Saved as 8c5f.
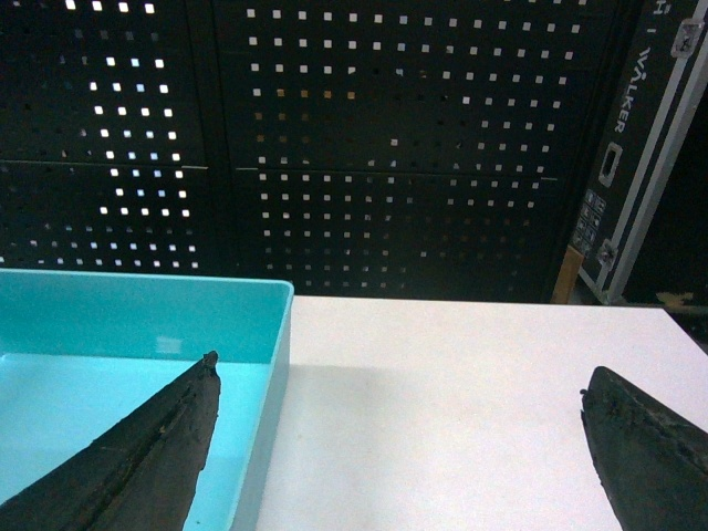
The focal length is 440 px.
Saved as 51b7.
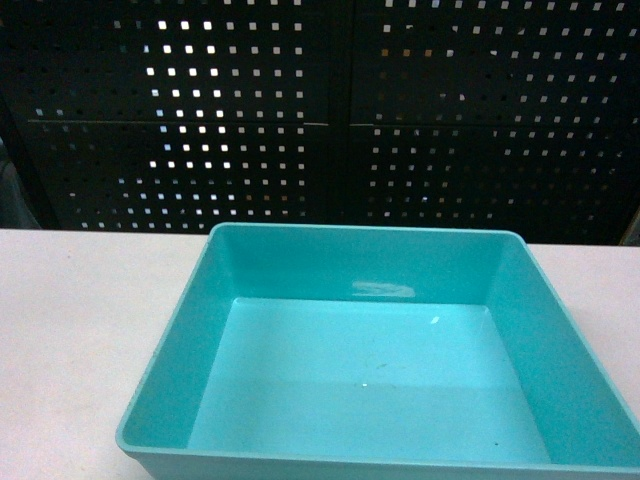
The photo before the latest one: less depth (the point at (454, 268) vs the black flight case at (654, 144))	The point at (454, 268)
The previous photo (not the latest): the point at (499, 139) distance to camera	728 mm
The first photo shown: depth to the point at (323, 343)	489 mm
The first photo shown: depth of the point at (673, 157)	1209 mm
